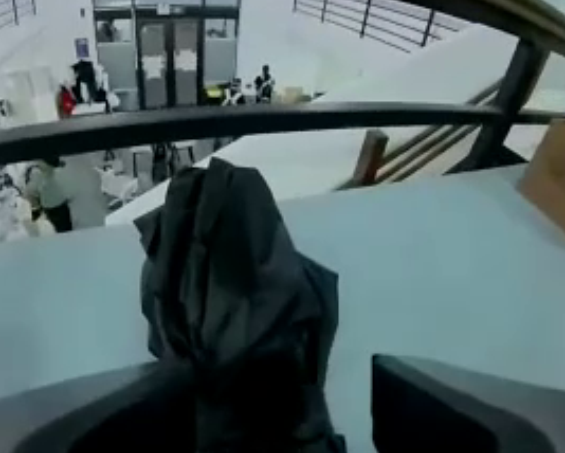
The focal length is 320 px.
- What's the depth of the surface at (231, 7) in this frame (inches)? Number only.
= 261.3
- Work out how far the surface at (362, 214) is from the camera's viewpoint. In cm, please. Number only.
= 32.8
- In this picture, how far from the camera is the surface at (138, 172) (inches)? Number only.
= 212.9
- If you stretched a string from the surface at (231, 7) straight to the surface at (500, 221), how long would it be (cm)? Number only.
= 834.1
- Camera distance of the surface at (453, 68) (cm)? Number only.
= 227.9
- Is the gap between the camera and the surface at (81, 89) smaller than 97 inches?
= nope
